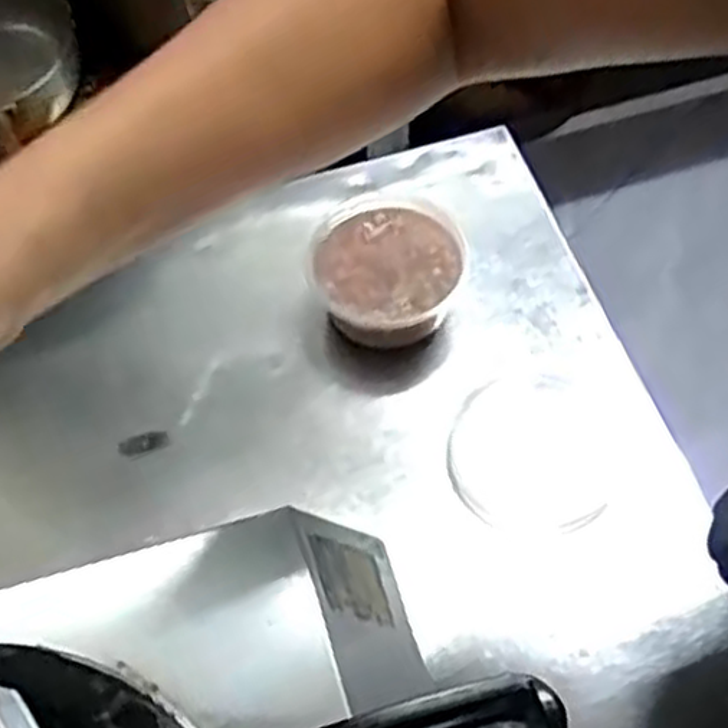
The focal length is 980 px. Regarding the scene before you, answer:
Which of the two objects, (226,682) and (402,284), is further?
(402,284)

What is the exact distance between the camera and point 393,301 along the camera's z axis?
0.684m

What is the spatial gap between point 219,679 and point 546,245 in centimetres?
44.4

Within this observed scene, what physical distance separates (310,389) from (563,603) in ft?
0.781

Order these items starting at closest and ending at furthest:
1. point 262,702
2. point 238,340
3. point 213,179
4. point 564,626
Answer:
point 213,179, point 262,702, point 564,626, point 238,340

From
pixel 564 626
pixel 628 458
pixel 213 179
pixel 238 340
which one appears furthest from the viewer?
pixel 238 340

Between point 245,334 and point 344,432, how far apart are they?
0.361 ft

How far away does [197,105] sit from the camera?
1.042 feet

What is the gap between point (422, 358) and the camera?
735mm

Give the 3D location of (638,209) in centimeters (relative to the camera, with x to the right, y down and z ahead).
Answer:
(48.2, -27.0, 175.2)

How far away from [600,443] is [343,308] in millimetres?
203

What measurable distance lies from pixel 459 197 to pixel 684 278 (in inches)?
37.93

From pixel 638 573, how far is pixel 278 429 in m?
0.270

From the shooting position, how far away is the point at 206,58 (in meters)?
0.323

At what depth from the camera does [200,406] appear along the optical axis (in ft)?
2.300

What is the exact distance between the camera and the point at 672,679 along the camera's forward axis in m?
0.583

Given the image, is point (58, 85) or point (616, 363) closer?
point (616, 363)

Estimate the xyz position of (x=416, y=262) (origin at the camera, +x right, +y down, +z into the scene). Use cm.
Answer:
(3.7, -7.1, 70.3)

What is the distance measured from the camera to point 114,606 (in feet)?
1.627

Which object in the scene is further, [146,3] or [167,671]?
[146,3]

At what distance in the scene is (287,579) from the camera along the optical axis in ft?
1.657

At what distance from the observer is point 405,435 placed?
0.712 metres

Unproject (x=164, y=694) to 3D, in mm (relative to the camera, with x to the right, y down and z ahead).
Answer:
(-99, 164, 473)
